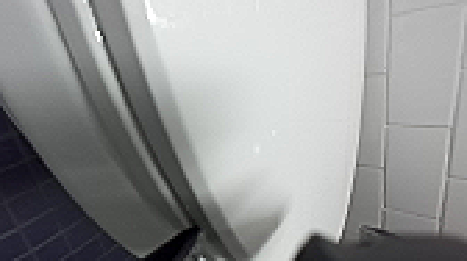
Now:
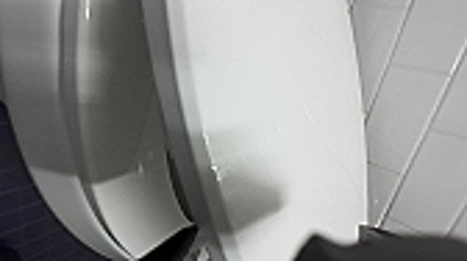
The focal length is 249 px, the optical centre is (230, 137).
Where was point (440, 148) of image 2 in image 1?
out of view
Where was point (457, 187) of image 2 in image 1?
out of view
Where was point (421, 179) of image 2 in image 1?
out of view
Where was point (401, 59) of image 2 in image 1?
out of view
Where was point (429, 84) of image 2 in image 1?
out of view
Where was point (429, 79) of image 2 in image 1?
out of view
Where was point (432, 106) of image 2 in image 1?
out of view
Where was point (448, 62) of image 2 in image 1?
out of view
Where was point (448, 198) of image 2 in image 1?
out of view
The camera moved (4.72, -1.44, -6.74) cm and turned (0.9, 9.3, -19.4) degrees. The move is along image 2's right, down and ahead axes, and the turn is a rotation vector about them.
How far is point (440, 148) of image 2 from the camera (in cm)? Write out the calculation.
Match in image 1: out of view, so can't triangulate
Depth by eye ~ 39.2 cm
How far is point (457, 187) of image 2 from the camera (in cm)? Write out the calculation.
Match in image 1: out of view, so can't triangulate
Depth by eye ~ 38.9 cm
